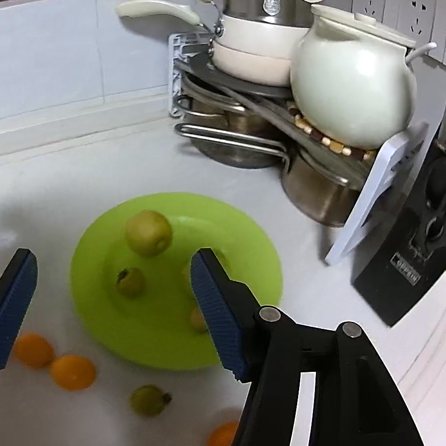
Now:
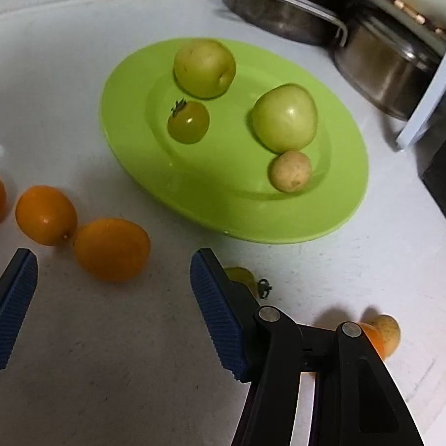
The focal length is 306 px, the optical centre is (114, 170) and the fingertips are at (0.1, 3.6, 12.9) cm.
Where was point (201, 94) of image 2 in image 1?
[146, 253]
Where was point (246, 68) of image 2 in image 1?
[188, 220]
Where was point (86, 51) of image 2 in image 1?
[67, 198]
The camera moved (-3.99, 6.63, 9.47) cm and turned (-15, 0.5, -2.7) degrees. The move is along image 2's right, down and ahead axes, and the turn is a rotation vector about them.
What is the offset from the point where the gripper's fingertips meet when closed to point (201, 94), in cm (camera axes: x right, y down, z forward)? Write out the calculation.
Match in image 1: (146, 253)
Lens distortion: too large to triangulate
Depth ≈ 22.6 cm
Right of the camera ≈ 6.8 cm
Down from the camera ≈ -5.9 cm
Offset = (right, down, depth) − fingertips = (6.8, -5.9, 22.6) − (0.1, 3.6, 12.9) = (6.7, -9.5, 9.7) cm
Is that point where the fingertips would close? no
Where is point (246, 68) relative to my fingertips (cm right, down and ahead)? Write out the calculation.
Match in image 1: (188, 220)
Lens distortion: too large to triangulate
Depth ≈ 26.2 cm
Right of the camera ≈ 12.7 cm
Down from the camera ≈ -9.7 cm
Offset = (right, down, depth) − fingertips = (12.7, -9.7, 26.2) − (0.1, 3.6, 12.9) = (12.6, -13.3, 13.3) cm
Is that point where the fingertips would close? no
